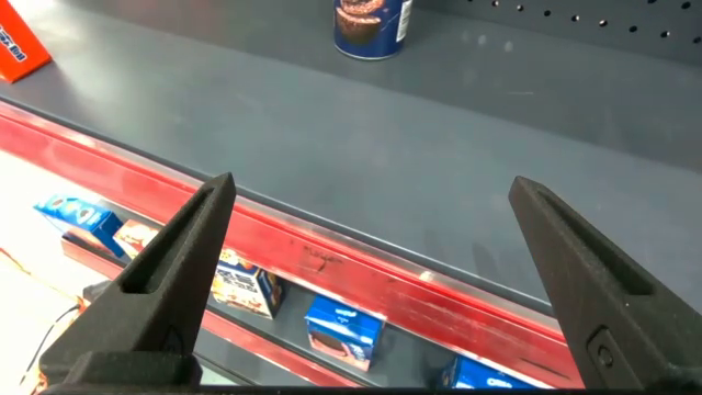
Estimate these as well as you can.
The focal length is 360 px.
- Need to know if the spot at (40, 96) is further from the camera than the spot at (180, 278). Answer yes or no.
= Yes.
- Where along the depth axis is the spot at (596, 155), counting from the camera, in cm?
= 27.8
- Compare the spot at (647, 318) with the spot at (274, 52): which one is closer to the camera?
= spot at (647, 318)
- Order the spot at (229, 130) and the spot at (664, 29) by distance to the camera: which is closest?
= spot at (229, 130)
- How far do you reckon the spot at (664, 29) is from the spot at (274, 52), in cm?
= 37.6
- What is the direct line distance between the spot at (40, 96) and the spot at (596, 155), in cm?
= 45.4
